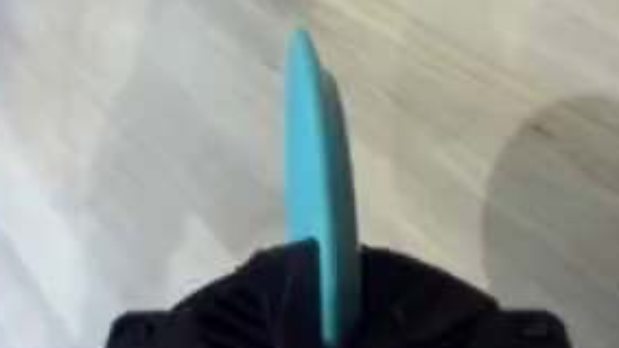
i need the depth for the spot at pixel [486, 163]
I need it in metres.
It's about 0.365 m away.
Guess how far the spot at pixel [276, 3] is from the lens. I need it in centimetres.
That's 45.9 cm.
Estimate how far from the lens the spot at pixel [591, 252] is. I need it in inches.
Depth: 13.0 in.
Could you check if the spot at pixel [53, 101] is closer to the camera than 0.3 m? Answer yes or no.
No
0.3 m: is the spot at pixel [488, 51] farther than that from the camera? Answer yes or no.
Yes
